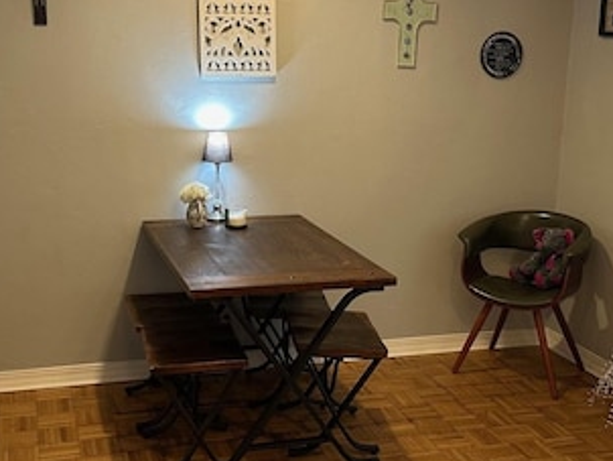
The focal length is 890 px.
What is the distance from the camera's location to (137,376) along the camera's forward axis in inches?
165

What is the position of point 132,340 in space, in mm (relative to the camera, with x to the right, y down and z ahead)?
(-810, 511, 4172)

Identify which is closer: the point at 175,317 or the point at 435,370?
the point at 175,317

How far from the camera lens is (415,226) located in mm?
4497

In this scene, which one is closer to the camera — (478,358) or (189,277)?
(189,277)

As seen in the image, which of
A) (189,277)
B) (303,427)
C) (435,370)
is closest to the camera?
(189,277)

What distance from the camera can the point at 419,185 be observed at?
14.6 feet

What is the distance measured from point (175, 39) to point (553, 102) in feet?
6.46

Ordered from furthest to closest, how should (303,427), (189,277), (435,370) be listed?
(435,370) > (303,427) > (189,277)

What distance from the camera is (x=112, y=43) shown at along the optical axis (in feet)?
12.7

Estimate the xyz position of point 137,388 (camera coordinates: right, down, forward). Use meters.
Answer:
(-0.77, 0.72, 4.08)

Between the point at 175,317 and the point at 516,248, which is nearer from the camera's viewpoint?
the point at 175,317

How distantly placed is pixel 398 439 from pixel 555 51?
2.16 metres

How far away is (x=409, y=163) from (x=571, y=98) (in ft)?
3.04

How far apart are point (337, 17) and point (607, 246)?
67.0 inches

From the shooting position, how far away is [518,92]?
451 centimetres

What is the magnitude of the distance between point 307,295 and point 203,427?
859 mm

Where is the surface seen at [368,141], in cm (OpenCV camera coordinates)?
(30, -43, 432)

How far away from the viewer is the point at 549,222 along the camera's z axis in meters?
4.46

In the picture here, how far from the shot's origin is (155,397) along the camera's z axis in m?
3.99

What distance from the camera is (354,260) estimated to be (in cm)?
334

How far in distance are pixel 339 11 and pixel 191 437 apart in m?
2.03

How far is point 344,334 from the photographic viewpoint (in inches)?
137
